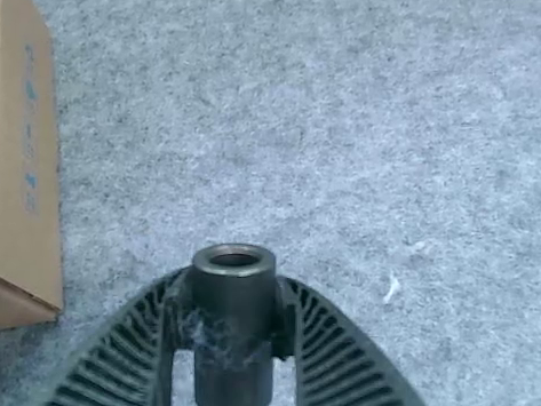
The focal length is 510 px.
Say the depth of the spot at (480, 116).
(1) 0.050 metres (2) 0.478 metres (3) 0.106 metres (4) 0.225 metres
4
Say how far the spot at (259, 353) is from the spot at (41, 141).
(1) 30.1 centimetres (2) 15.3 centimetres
2
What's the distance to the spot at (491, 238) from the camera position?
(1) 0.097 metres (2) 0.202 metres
2
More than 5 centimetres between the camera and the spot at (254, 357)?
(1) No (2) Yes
2
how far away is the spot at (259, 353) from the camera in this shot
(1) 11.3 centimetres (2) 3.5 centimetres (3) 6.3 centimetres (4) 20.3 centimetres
1
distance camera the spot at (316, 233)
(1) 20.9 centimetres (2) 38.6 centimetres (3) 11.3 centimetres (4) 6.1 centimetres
1
